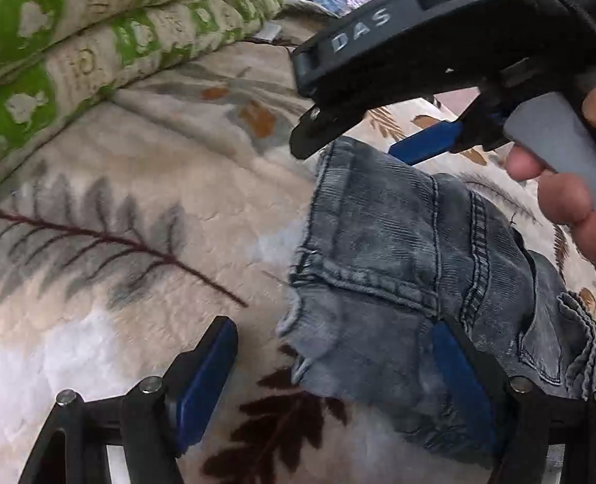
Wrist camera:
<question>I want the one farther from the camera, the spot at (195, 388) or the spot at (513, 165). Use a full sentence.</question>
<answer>In this photo, of the spot at (195, 388) and the spot at (513, 165), the more distant one is the spot at (513, 165).</answer>
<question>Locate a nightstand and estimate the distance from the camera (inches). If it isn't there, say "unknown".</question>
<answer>unknown</answer>
